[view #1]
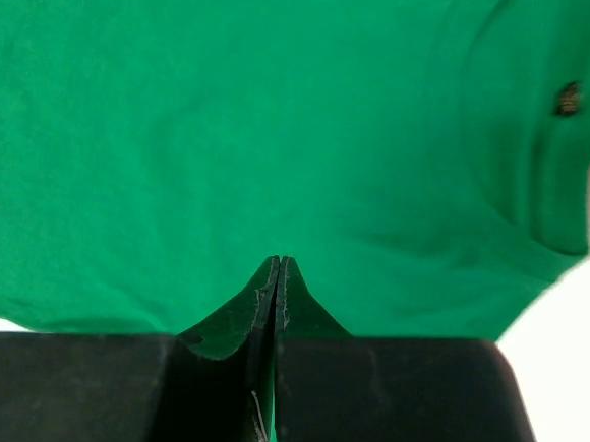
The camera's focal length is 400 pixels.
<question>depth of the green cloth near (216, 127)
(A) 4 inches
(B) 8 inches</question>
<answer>(B) 8 inches</answer>
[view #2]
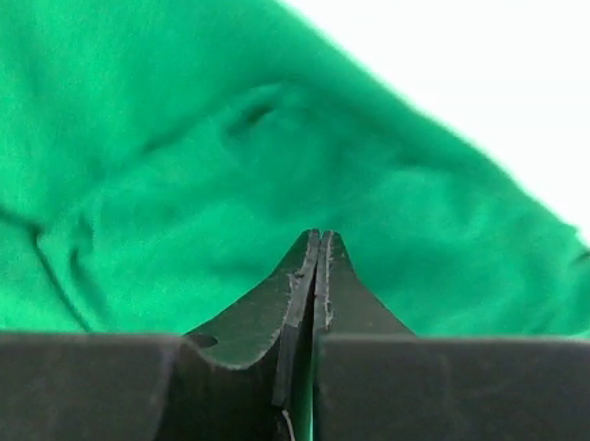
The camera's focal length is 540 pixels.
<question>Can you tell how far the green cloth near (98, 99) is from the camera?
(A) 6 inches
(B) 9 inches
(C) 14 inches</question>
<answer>(A) 6 inches</answer>
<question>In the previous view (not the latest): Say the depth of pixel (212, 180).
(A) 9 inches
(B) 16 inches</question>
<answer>(A) 9 inches</answer>
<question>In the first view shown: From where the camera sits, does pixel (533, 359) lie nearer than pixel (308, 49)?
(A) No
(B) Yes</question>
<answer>(A) No</answer>
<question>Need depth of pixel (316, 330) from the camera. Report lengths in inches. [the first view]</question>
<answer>3 inches</answer>
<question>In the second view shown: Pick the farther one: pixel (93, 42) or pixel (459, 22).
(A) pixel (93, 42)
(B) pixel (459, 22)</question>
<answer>(B) pixel (459, 22)</answer>
